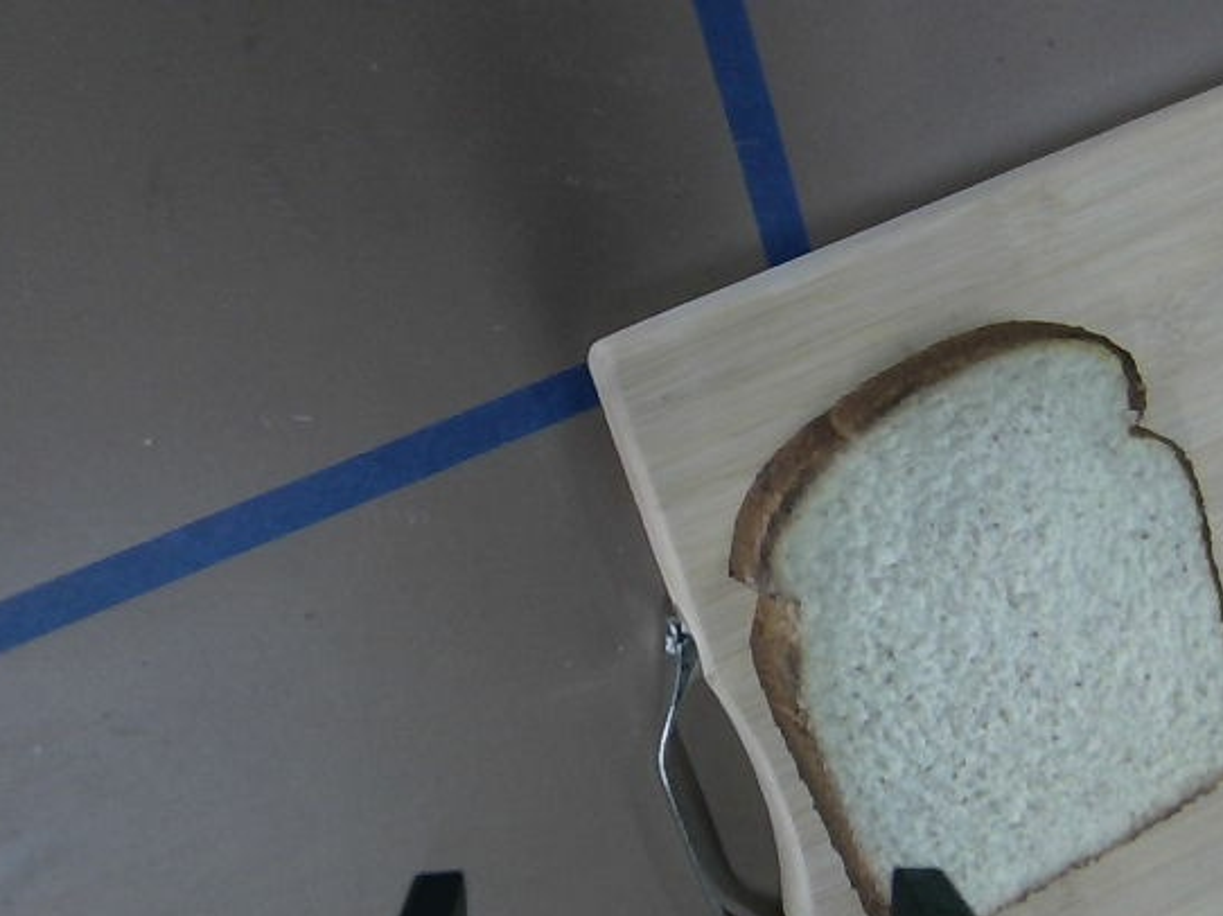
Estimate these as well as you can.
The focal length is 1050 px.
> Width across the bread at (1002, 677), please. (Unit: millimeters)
105 millimeters
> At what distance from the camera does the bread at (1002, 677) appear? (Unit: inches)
9.6 inches
